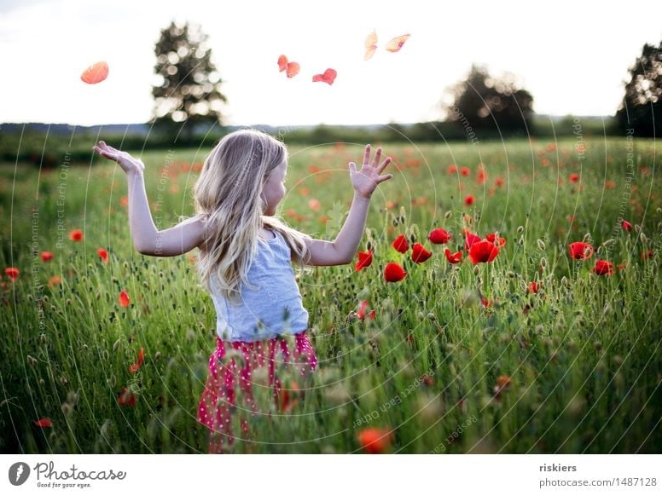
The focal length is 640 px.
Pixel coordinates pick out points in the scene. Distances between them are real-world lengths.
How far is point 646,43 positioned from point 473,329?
119cm

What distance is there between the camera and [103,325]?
2170 mm

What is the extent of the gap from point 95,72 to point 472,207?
5.45ft

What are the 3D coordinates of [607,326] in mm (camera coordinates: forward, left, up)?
(1843, -799, -228)

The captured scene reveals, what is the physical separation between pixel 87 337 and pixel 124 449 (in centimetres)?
47

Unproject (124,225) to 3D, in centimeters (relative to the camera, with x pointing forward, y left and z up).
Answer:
(340, 109, 12)

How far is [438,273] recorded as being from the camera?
2.02 m

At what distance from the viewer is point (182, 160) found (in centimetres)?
562

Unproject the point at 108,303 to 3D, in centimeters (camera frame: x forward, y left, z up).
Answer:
(235, 82, -21)

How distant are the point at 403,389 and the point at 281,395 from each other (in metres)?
0.33

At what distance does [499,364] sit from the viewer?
1.75 meters

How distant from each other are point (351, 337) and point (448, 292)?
333mm

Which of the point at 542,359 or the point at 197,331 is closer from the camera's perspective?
the point at 542,359

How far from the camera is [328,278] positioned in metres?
2.33

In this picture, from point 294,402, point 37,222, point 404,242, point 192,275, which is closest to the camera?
point 294,402

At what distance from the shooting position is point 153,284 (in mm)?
2306

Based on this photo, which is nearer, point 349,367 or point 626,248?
point 349,367

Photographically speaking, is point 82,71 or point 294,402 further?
point 82,71

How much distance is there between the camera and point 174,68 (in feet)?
7.87

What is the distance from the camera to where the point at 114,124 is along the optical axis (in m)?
2.39

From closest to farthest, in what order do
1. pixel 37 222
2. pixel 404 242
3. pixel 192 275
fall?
pixel 404 242 < pixel 192 275 < pixel 37 222

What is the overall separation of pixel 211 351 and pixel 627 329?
128 centimetres

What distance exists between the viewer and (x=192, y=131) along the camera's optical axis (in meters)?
3.42
